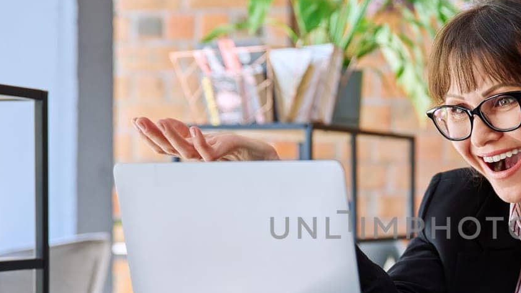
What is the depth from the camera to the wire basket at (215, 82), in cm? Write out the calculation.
Edges: (178, 81), (272, 81)
True size parallel to the image plane ≈ 21.9 cm
Apparent size = 272 − 178 = 94 px
Focal length ≈ 1070 px
Distance = focal length × true size / apparent size = 1070 × 21.9 / 94 = 249.3 cm
